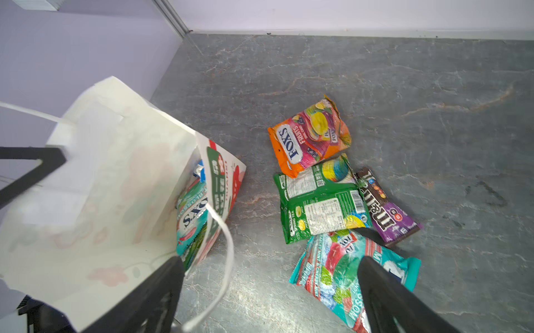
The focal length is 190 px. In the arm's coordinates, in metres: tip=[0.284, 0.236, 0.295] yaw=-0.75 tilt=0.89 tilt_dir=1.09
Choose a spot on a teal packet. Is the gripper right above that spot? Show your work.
Teal packet: pixel (325, 272)
Where the gripper would land: (315, 247)
Offset right in the picture ~ 0.014 m
Offset up in the picture ~ -0.034 m
Picture right, in the arm's axes = (cos(yaw), sin(yaw)) = (cos(-0.75), sin(-0.75)) = (0.732, -0.682)
Picture up, in the arm's axes = (-sin(yaw), cos(yaw)) = (0.682, 0.732)
Move = offset right * picture right + offset up * picture up = 0.014 * (0.732, -0.682) + (-0.034) * (0.682, 0.732) = (-0.013, -0.034) m
New position = tip + move = (0.284, 0.236) + (-0.013, -0.034) = (0.271, 0.202) m
Length of the move = sqrt((-0.013)**2 + (-0.034)**2) = 0.036 m
Lined up (within 0.02 m)? 0.036 >= 0.02, so no
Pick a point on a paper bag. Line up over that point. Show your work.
Paper bag: pixel (88, 230)
Where the gripper would land: (315, 247)
Offset right in the picture ~ -0.261 m
Offset up in the picture ~ 0.023 m
Picture right, in the arm's axes = (cos(yaw), sin(yaw)) = (cos(-0.75), sin(-0.75)) = (0.732, -0.682)
Picture up, in the arm's axes = (-sin(yaw), cos(yaw)) = (0.682, 0.732)
Move = offset right * picture right + offset up * picture up = -0.261 * (0.732, -0.682) + 0.023 * (0.682, 0.732) = (-0.175, 0.195) m
New position = tip + move = (0.284, 0.236) + (-0.175, 0.195) = (0.109, 0.431) m
Length of the move = sqrt((-0.175)**2 + 0.195**2) = 0.262 m
Already lined up (within 0.02 m)? 0.262 >= 0.02, so no
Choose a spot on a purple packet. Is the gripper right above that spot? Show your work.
Purple packet: pixel (395, 226)
Where the gripper would land: (315, 247)
Offset right in the picture ~ 0.128 m
Offset up in the picture ~ 0.029 m
Picture right, in the arm's axes = (cos(yaw), sin(yaw)) = (cos(-0.75), sin(-0.75)) = (0.732, -0.682)
Picture up, in the arm's axes = (-sin(yaw), cos(yaw)) = (0.682, 0.732)
Move = offset right * picture right + offset up * picture up = 0.128 * (0.732, -0.682) + 0.029 * (0.682, 0.732) = (0.113, -0.066) m
New position = tip + move = (0.284, 0.236) + (0.113, -0.066) = (0.397, 0.170) m
Length of the move = sqrt(0.113**2 + (-0.066)**2) = 0.131 m
Lined up (within 0.02 m)? 0.131 >= 0.02, so no
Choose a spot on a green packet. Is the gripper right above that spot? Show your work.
Green packet: pixel (323, 206)
Where the gripper would land: (315, 247)
Offset right in the picture ~ 0.022 m
Offset up in the picture ~ 0.061 m
Picture right, in the arm's axes = (cos(yaw), sin(yaw)) = (cos(-0.75), sin(-0.75)) = (0.732, -0.682)
Picture up, in the arm's axes = (-sin(yaw), cos(yaw)) = (0.682, 0.732)
Move = offset right * picture right + offset up * picture up = 0.022 * (0.732, -0.682) + 0.061 * (0.682, 0.732) = (0.058, 0.030) m
New position = tip + move = (0.284, 0.236) + (0.058, 0.030) = (0.342, 0.266) m
Length of the move = sqrt(0.058**2 + 0.030**2) = 0.065 m
Lined up (within 0.02 m)? 0.065 >= 0.02, so no
